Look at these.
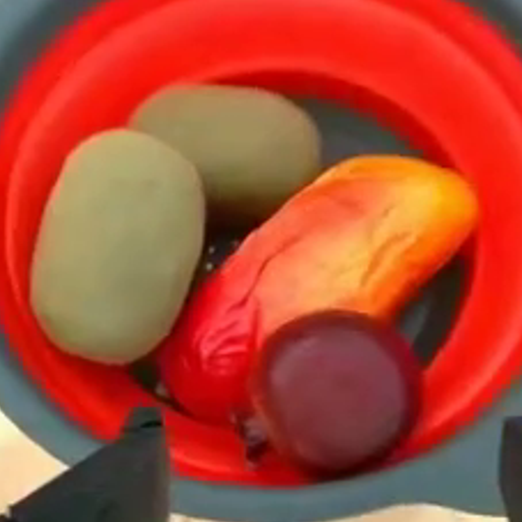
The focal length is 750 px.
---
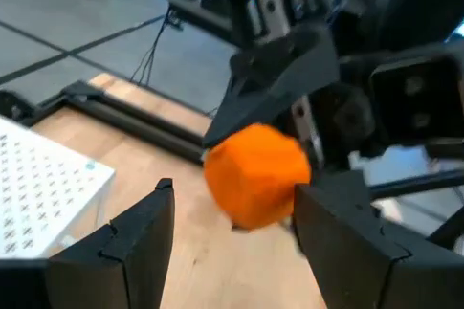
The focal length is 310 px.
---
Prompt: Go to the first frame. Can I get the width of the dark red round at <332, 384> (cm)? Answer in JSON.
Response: {"answer_cm": 4.0}

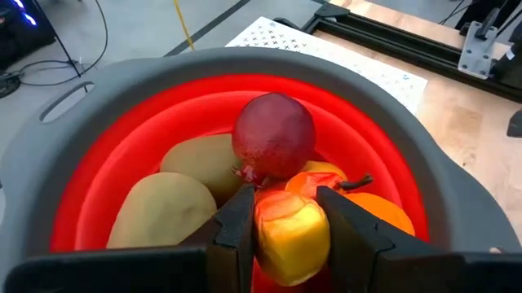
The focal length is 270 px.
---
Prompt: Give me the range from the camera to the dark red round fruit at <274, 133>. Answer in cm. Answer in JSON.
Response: {"answer_cm": 13.1}

